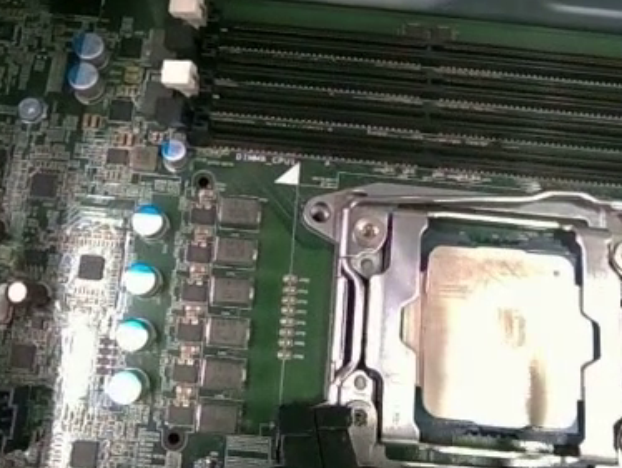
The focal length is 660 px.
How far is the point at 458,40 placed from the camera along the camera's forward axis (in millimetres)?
189

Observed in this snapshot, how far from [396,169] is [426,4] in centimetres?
5.1

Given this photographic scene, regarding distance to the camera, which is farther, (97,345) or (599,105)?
(599,105)

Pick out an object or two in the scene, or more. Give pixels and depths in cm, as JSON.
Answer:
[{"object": "cpu cover", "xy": [607, 325], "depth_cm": 17.4}]

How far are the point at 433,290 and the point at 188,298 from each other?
0.205 ft

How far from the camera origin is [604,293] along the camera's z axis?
17.6 cm

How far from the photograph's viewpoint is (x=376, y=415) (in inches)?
6.61

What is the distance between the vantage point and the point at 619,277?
0.585 feet

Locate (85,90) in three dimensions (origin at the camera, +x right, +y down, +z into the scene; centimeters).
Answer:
(-6.0, -3.8, 17.1)

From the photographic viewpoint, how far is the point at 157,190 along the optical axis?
175 mm

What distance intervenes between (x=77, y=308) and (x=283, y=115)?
7.5cm

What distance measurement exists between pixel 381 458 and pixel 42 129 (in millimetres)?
124

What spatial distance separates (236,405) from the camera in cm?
16.6

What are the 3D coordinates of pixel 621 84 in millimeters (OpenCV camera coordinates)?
(89, -43, 191)

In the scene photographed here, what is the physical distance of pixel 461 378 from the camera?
0.552 feet

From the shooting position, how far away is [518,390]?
0.169 m
